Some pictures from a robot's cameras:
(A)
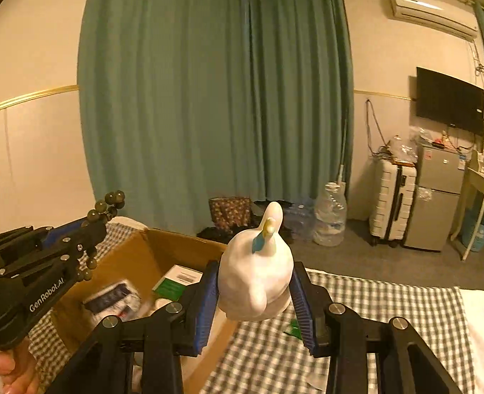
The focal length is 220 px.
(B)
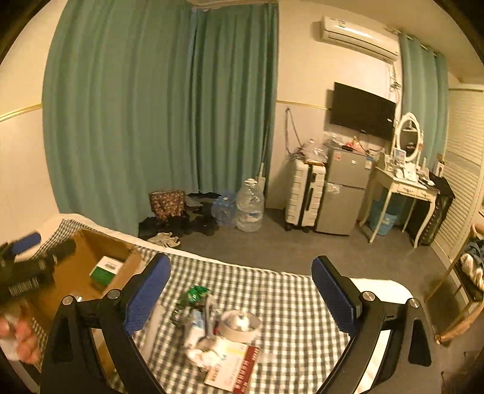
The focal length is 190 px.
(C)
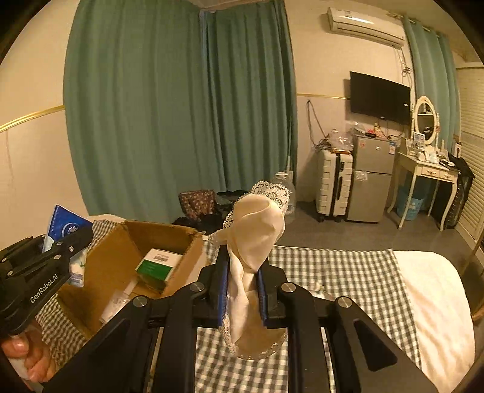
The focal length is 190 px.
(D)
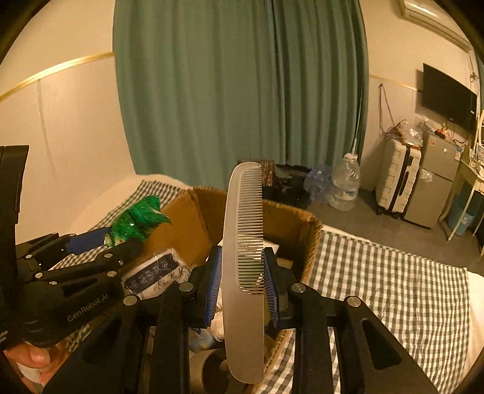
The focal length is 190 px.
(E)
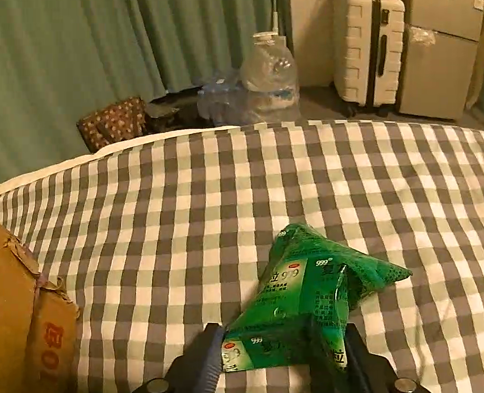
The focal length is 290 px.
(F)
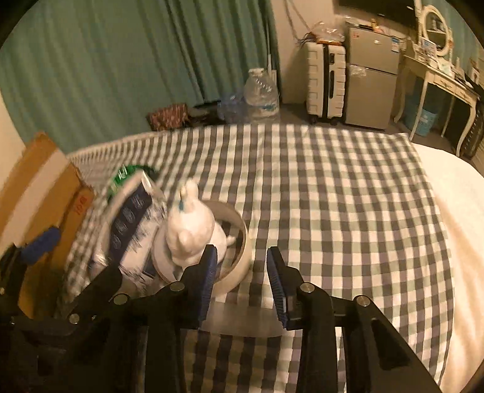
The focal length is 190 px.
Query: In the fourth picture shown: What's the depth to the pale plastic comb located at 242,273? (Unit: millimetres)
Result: 106 millimetres.
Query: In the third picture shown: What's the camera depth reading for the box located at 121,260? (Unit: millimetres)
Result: 371 millimetres.
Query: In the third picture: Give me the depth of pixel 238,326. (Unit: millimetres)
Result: 78 millimetres.
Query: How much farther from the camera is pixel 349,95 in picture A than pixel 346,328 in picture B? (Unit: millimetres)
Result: 1460 millimetres.
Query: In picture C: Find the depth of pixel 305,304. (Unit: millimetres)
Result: 63 millimetres.
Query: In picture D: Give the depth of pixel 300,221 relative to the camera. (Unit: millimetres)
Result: 238 millimetres.
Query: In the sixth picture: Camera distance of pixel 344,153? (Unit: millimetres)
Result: 204 millimetres.
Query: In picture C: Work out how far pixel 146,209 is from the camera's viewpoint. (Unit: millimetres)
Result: 1160 millimetres.
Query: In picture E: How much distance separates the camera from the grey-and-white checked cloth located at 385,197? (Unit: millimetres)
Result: 144 millimetres.
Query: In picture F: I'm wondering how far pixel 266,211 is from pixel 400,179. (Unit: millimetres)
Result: 162 millimetres.
